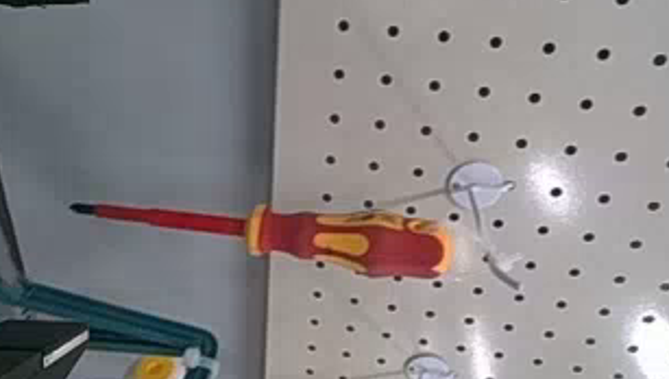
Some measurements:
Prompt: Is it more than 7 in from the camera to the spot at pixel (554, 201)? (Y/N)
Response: Y

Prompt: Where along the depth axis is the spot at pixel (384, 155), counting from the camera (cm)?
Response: 30.9 cm

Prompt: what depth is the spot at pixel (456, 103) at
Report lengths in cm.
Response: 28.7 cm

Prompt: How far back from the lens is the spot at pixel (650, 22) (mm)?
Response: 253 mm

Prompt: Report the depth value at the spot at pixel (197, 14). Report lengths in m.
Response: 0.309 m

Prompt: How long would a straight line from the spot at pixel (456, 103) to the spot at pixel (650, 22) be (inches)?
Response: 4.2 in

